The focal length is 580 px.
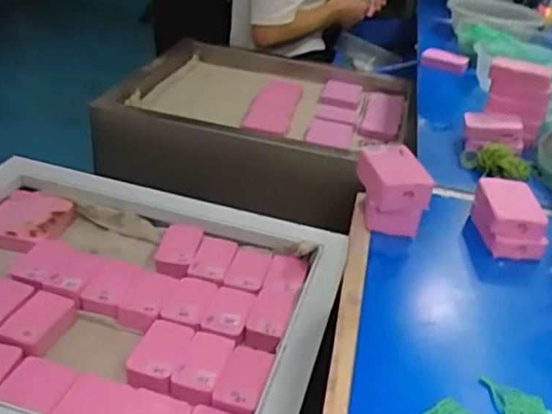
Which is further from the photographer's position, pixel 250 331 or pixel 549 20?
pixel 549 20

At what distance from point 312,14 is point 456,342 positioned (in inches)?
37.04

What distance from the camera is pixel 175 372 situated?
1.849 feet

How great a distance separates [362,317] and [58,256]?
0.445 meters

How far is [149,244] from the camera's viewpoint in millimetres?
767

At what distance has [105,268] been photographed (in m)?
0.699

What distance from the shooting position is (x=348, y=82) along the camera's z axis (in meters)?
1.141

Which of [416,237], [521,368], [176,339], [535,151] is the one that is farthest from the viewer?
[535,151]

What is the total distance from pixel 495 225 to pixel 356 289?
0.138 metres

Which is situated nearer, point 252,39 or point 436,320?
point 436,320

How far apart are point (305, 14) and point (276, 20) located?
0.062 m

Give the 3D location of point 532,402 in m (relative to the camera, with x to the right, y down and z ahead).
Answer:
(0.159, 0.121, 0.353)

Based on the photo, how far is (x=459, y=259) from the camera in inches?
19.21

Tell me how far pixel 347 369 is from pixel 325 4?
3.309 ft

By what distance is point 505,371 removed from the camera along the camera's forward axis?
1.263ft

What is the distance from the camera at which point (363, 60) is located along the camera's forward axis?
1340 mm

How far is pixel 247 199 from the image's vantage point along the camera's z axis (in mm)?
980

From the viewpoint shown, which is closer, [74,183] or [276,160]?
[74,183]

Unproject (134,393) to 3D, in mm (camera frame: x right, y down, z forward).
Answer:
(-135, 179, 558)

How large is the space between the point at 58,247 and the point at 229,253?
207 mm

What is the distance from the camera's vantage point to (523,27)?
1.066 metres

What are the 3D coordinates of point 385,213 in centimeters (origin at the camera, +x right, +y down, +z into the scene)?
(9.4, 0.5, 49.3)

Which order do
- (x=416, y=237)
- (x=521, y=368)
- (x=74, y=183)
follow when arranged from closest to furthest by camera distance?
1. (x=521, y=368)
2. (x=416, y=237)
3. (x=74, y=183)
